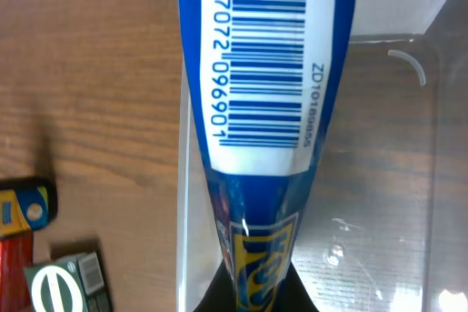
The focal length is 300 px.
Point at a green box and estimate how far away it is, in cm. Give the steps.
Location: (69, 295)
Opposite edges: (32, 304), (105, 286)
Apparent span = √((105 − 32)² + (304 − 286)²) = 75 px
Real span ≈ 6.6 cm
Distance from the camera = focal length × real span ÷ apparent span = 300 × 6.6 ÷ 75 = 26.4 cm
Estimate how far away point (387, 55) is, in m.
0.193
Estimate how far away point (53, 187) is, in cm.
27.7
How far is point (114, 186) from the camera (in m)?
0.260
